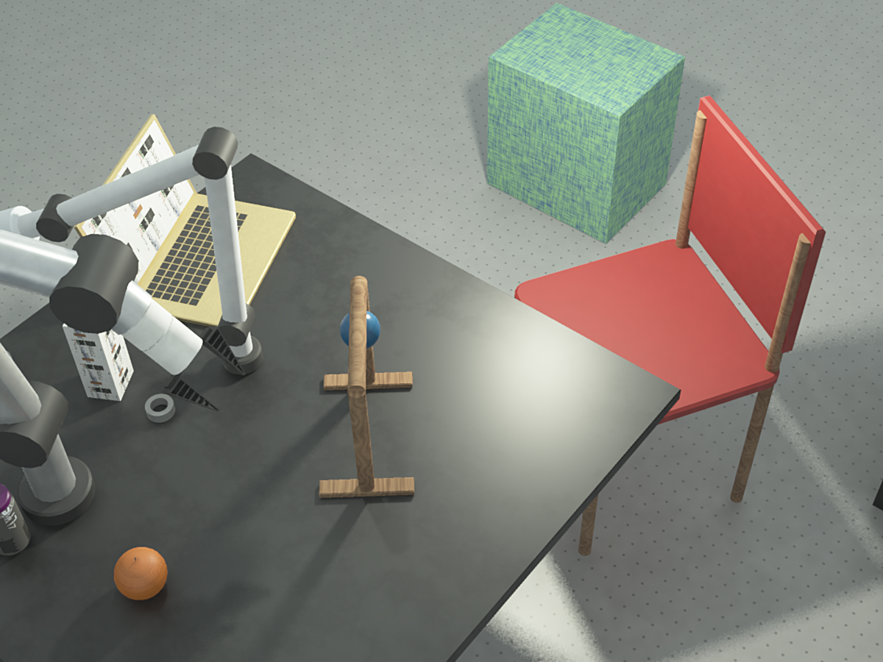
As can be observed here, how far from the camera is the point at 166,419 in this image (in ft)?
7.42

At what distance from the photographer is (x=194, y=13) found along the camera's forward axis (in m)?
4.21

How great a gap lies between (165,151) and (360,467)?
0.85 metres

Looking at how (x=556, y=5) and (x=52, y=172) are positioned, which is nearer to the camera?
(x=556, y=5)

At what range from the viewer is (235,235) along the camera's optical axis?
209.6 cm

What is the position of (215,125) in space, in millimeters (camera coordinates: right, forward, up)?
(-677, 3823, 617)

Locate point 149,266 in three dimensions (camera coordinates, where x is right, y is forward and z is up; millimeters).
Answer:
(-573, 2496, 126)

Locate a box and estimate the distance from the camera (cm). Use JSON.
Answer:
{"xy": [101, 362], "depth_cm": 221.8}

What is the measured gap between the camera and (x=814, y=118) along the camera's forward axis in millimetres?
3797

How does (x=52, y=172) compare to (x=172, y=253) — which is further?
(x=52, y=172)

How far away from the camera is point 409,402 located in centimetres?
228.0

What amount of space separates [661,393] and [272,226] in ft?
2.81

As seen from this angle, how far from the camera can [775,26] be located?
13.485ft

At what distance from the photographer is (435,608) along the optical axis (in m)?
2.00

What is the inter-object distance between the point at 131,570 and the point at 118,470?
10.45 inches

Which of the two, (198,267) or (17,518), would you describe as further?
(198,267)

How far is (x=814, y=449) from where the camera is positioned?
2.98 meters

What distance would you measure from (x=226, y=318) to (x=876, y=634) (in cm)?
150.8
